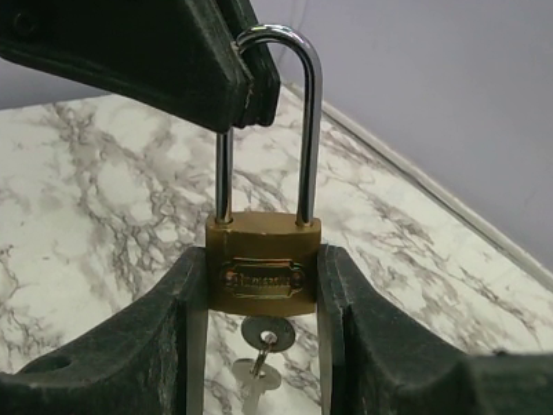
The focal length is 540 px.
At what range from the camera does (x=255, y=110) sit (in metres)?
0.13

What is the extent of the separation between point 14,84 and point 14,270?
0.33 m

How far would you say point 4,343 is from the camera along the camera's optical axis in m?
0.43

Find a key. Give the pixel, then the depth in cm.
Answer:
(268, 335), 15.4 cm

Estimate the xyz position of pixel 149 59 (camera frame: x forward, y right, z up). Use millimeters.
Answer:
(128, -30, 35)

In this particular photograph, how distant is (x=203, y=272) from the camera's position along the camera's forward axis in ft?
0.44

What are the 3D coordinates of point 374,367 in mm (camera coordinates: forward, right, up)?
(73, 13, -21)

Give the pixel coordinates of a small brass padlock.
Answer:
(265, 259)

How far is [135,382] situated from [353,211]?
597 millimetres

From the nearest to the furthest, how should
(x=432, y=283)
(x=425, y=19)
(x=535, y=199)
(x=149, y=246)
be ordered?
(x=149, y=246) → (x=432, y=283) → (x=535, y=199) → (x=425, y=19)

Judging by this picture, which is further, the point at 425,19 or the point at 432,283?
the point at 425,19

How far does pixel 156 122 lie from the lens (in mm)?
731

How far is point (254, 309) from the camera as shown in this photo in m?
0.14

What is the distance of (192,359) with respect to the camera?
0.12m

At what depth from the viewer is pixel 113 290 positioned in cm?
49.5

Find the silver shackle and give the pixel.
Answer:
[313,131]

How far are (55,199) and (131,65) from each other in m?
0.48

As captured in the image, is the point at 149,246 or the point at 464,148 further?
the point at 464,148

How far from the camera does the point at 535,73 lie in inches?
23.76

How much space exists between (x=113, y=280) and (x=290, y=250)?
399 millimetres
